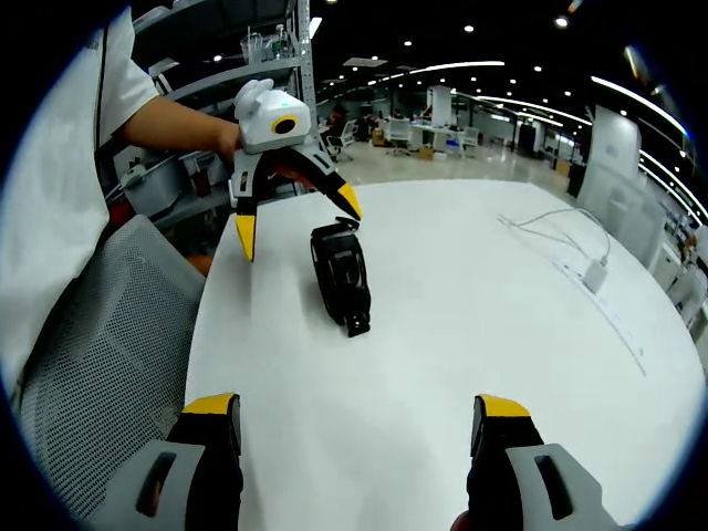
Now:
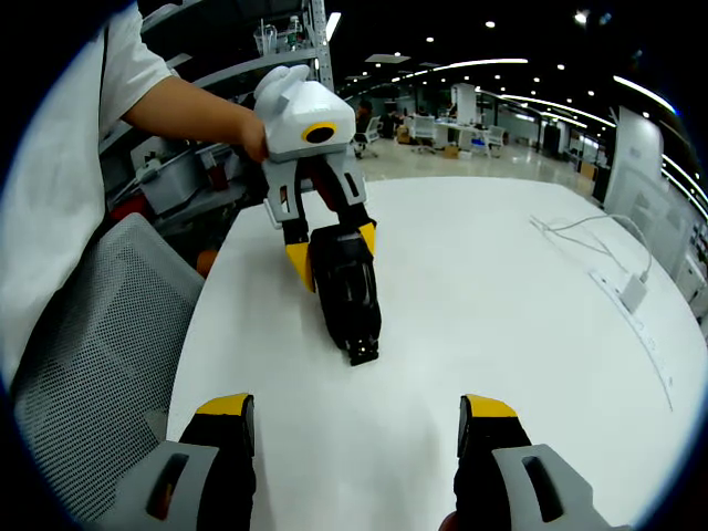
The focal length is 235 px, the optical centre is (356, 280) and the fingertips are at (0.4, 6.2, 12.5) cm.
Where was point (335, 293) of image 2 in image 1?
[334, 277]
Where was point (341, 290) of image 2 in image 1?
[340, 274]
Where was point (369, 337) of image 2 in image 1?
[362, 313]
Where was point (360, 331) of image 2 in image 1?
[354, 308]
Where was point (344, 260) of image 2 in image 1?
[342, 251]
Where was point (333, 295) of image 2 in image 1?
[332, 280]
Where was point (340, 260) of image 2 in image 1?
[338, 251]
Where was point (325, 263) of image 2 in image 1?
[326, 255]
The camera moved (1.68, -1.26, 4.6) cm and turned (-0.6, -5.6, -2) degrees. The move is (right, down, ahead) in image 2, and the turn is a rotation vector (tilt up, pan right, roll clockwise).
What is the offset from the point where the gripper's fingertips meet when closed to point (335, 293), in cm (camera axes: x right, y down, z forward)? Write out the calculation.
Same point in image 1: (334, 277)
Lens distortion: small
Corrected for the turn = (334, 277) rotated by (0.6, 5.6, 2) degrees = (357, 274)
Disparity in x = 357 - 335 = 22 px
Pixels from centre = 357 - 356 = 1 px
Depth = (focal length × move right - pixels from centre × move ahead) / disparity = (235 × 1.68 - 1 × 4.6) / 22 = (394.8 - 4.6) / 22 = 390.2 / 22 = 17.7 cm
Right of the camera = (x - centre x) × depth / focal length = (335 - 356) × 17.7 / 235 = -1.6 cm
Down from the camera = (y - centre y) × depth / focal length = (293 - 280) × 17.7 / 235 = 1.0 cm
From the fingertips = (right, down, depth) - fingertips = (-1.6, 1.0, 17.7) - (0.4, 6.2, 12.5) = (-2.0, -5.2, 5.2) cm
Between the fingers? no
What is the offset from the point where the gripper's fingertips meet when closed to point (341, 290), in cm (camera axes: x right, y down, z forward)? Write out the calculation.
Same point in image 1: (340, 274)
Lens distortion: small
Corrected for the turn = (340, 274) rotated by (0.6, 5.6, 2) degrees = (363, 271)
Disparity in x = 363 - 341 = 22 px
Pixels from centre = 363 - 356 = 7 px
Depth = (focal length × move right - pixels from centre × move ahead) / disparity = (235 × 1.68 - 7 × 4.6) / 22 = (394.8 - 32.2) / 22 = 362.6 / 22 = 16.5 cm
Right of the camera = (x - centre x) × depth / focal length = (341 - 356) × 16.5 / 235 = -1.1 cm
Down from the camera = (y - centre y) × depth / focal length = (290 - 280) × 16.5 / 235 = 0.7 cm
From the fingertips = (right, down, depth) - fingertips = (-1.1, 0.7, 16.5) - (0.4, 6.2, 12.5) = (-1.5, -5.5, 4.0) cm
Between the fingers? no
